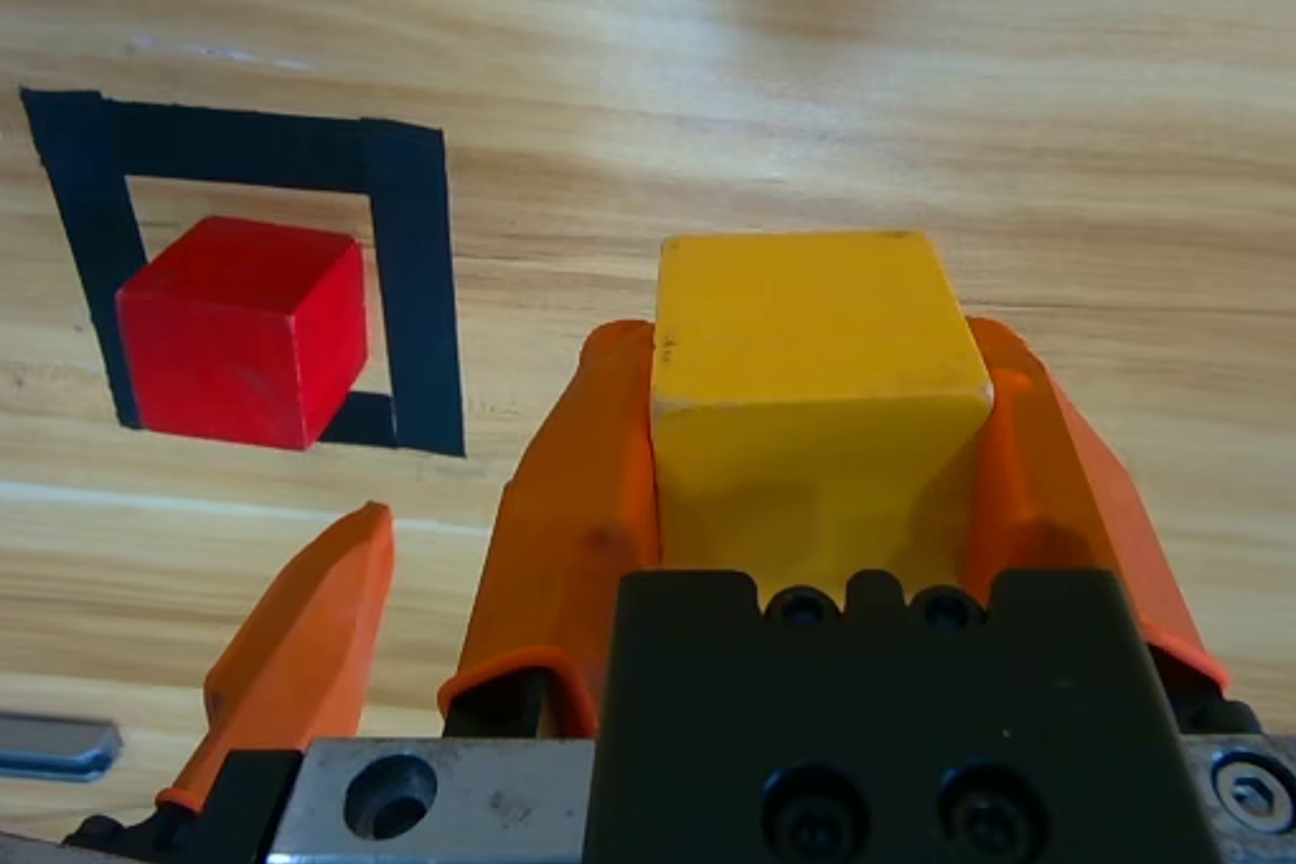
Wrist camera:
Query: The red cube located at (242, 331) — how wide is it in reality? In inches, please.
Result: Somewhere near 2.3 inches.
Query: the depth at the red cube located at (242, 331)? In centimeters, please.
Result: Looks like 22.2 centimeters.
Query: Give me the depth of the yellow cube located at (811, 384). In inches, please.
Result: Roughly 4.6 inches from the viewpoint.
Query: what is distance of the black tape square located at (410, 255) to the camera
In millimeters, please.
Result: Roughly 258 millimeters.
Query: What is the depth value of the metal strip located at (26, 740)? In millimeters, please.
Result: Around 355 millimeters.
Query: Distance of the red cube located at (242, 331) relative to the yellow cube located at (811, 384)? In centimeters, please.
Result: Approximately 16.2 centimeters.
